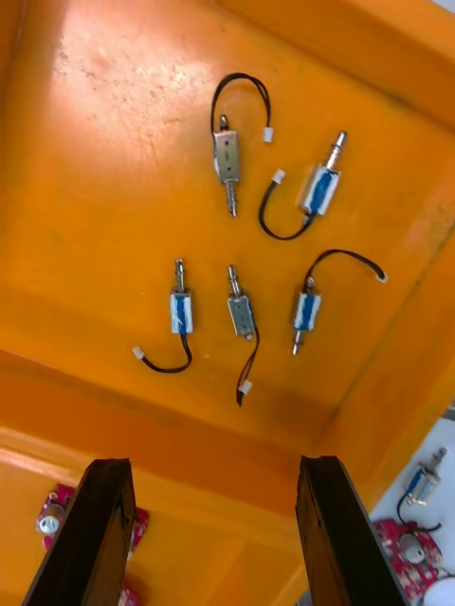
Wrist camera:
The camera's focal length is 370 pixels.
<question>Depth estimate for point (x=257, y=467), please.</question>
<answer>That's 11 in.</answer>
<question>Which is at a greater distance from the camera, point (x=293, y=156) or point (x=376, y=53)?</question>
<answer>Looks like point (x=293, y=156).</answer>
<question>Please tell me the depth of point (x=163, y=231) as seen from the camera.</question>
<answer>10 in, roughly.</answer>
